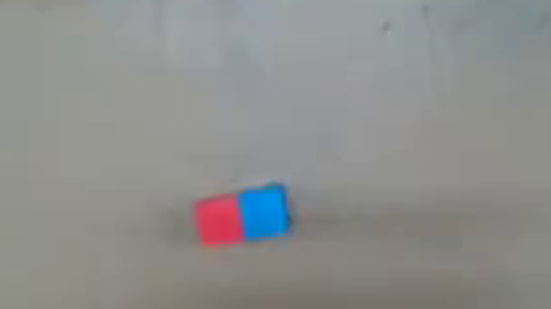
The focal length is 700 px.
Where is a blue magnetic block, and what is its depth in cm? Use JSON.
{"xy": [266, 214], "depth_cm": 55.5}
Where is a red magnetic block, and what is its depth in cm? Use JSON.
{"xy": [217, 214], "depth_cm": 55.9}
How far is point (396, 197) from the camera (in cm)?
57.8
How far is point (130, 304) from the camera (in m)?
0.605
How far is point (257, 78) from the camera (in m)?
0.570
